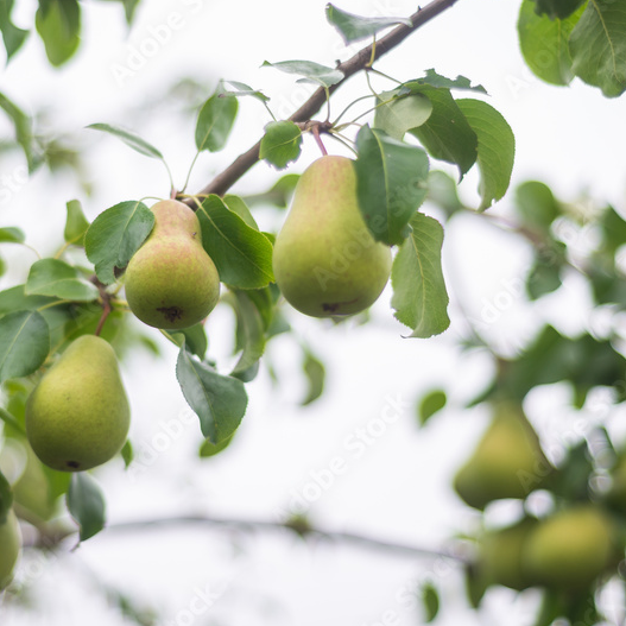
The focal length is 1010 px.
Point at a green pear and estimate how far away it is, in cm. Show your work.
Location: (329, 245)
Edges: (322, 157), (334, 315)
Apparent span = √((334 − 322)² + (315 − 157)²) = 158 px
True span ≈ 8.4 cm
Depth = focal length × true span / apparent span = 1010 × 8.4 / 158 = 53.7 cm
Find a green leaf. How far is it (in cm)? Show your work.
Location: (421, 279)
Edges: (421, 213), (421, 337)
Apparent span = 337 − 213 = 124 px
True span ≈ 7.1 cm
Depth = focal length × true span / apparent span = 1010 × 7.1 / 124 = 57.8 cm
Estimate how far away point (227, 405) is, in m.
0.590
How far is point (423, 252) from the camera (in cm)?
56.7
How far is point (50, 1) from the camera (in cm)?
85.0
